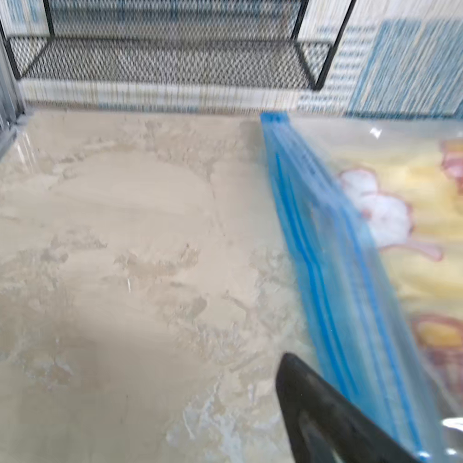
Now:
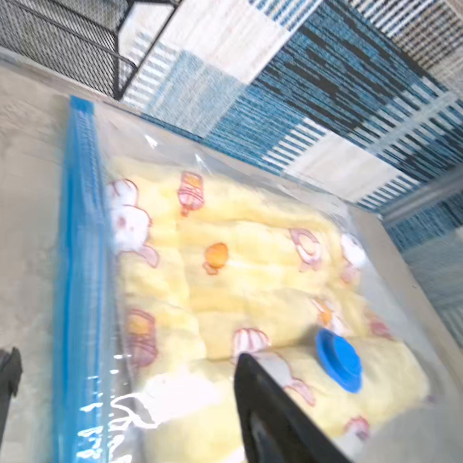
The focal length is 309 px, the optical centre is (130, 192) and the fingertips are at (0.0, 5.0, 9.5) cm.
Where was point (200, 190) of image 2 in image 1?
out of view
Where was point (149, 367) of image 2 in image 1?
out of view
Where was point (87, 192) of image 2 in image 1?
[314, 185]
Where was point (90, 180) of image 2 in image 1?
[311, 174]
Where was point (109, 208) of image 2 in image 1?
[344, 196]
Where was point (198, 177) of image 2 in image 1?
out of view
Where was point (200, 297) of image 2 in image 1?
out of view
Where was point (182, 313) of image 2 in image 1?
out of view
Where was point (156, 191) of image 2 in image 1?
[405, 172]
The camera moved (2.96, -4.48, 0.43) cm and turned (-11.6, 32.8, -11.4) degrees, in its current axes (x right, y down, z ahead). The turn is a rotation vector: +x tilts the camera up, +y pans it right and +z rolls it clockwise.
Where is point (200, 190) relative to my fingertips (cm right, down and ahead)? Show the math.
Same point in image 1: out of view, so can't triangulate
Depth ≈ 31.5 cm
Right of the camera = (x - centre x) * depth / focal length = (200 - 130) * 31.5 / 309 = 7.1 cm
Down from the camera = (y - centre y) * depth / focal length = (190 - 192) * 31.5 / 309 = -0.2 cm
From the fingertips = (right, down, depth) - fingertips = (7.1, -0.2, 31.5) - (0.0, 5.0, 9.5) = (7.1, -5.2, 22.0) cm
Is that point where the fingertips would close? no
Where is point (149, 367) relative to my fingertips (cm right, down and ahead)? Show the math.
Same point in image 1: out of view, so can't triangulate
Depth ≈ 22.4 cm
Right of the camera ≈ 1.4 cm
Down from the camera ≈ 11.9 cm
From the fingertips = (right, down, depth) - fingertips = (1.4, 11.9, 22.4) - (0.0, 5.0, 9.5) = (1.4, 6.9, 12.9) cm
Is that point where the fingertips would close? no
